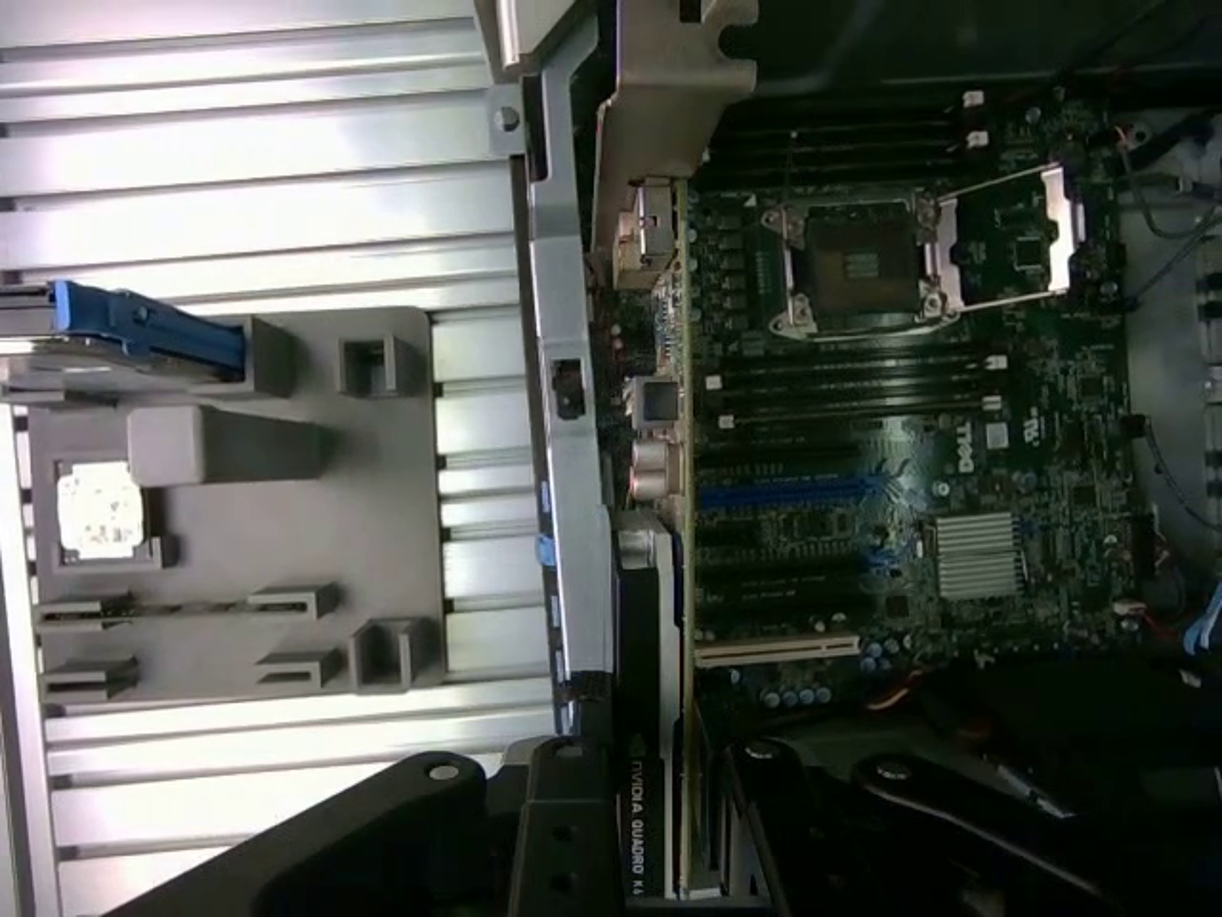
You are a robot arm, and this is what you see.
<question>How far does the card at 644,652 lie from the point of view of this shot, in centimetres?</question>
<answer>Approximately 14.4 cm</answer>
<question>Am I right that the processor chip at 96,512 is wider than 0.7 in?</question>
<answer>Yep</answer>
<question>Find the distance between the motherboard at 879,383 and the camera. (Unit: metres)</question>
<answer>Approximately 0.398 m</answer>
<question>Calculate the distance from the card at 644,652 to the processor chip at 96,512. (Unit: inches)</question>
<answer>Approximately 14.6 in</answer>
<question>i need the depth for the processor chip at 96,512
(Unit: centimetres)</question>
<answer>Approximately 39.0 cm</answer>
